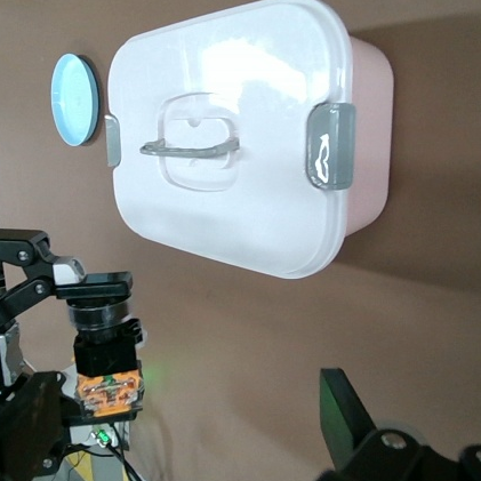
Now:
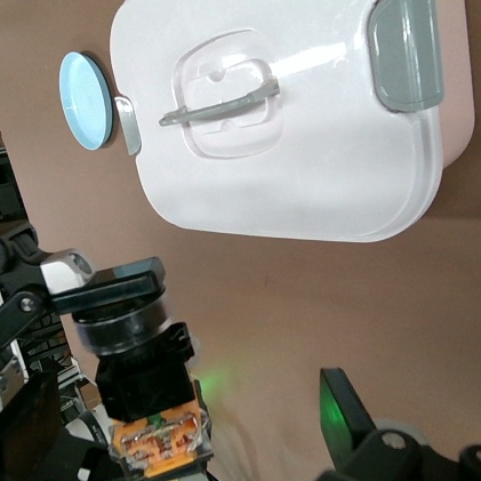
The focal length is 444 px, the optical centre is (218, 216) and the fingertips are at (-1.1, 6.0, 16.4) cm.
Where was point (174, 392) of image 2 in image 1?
[125, 362]
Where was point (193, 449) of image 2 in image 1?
[129, 403]
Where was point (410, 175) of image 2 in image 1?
[320, 235]
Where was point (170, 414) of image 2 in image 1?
[119, 376]
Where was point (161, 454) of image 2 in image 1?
[108, 402]
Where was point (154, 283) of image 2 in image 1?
[125, 290]
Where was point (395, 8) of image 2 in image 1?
[327, 116]
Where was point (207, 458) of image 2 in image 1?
[137, 411]
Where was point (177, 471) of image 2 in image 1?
[116, 416]
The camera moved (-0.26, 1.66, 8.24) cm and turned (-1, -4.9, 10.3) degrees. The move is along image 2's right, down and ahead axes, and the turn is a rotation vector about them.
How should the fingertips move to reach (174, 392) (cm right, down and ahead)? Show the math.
Same point in image 1: (125, 362)
Lens distortion: small
With the camera's turn undone = (125, 362) rotated by (1, 4.9, -10.3) degrees = (191, 363)
Parallax in y = 363 - 392 = -29 px
Pixels from centre = 363 - 216 = 147 px
Depth = (focal length * move down - pixels from centre * move ahead) / parallax = (444 * 1.66 - 147 * 8.24) / (-29) = (737.04 - 1211.28) / (-29) = -474.24 / (-29) = 16.4 cm
Right of the camera = (x - centre x) * depth / focal length = (174 - 218) * 16.4 / 444 = -1.6 cm
Down from the camera = (y - centre y) * depth / focal length = (392 - 216) * 16.4 / 444 = 6.5 cm
Offset = (right, down, depth) - fingertips = (-1.6, 6.5, 16.4) - (-1.1, 6.0, 16.4) = (-0.5, 0.5, 0.0) cm
Between the fingers? yes
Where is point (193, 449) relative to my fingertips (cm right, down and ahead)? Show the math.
Same point in image 1: (129, 403)
Lens distortion: small
With the camera's turn undone = (129, 403) rotated by (1, 4.9, -10.3) degrees = (202, 401)
Parallax in y = 401 - 449 = -48 px
Pixels from centre = 401 - 216 = 185 px
Depth = (focal length * move down - pixels from centre * move ahead) / parallax = (444 * 1.66 - 185 * 8.24) / (-48) = (737.04 - 1524.4) / (-48) = -787.36 / (-48) = 16.4 cm
Right of the camera = (x - centre x) * depth / focal length = (193 - 218) * 16.4 / 444 = -0.9 cm
Down from the camera = (y - centre y) * depth / focal length = (449 - 216) * 16.4 / 444 = 8.6 cm
Offset = (right, down, depth) - fingertips = (-0.9, 8.6, 16.4) - (-1.1, 6.0, 16.4) = (0.2, 2.6, 0.0) cm
Between the fingers? no
